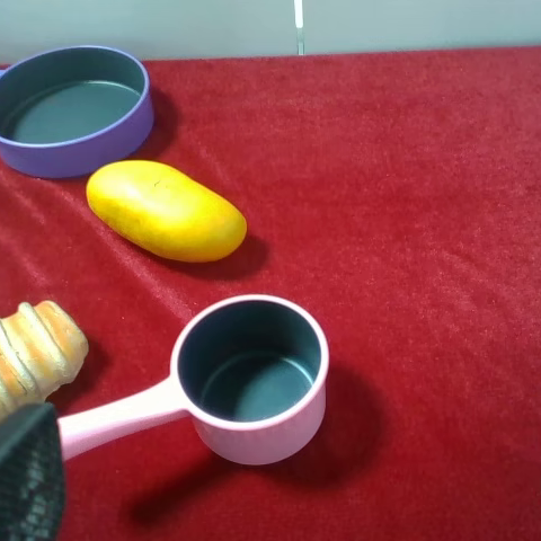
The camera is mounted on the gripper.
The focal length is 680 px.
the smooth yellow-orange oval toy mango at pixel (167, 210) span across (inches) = 2.3
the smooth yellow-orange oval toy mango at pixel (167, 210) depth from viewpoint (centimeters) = 46.2
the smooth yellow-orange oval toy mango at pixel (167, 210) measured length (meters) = 0.113
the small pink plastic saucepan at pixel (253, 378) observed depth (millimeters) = 431
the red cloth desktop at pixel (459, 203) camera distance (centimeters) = 52.3
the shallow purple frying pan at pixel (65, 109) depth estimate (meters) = 0.620
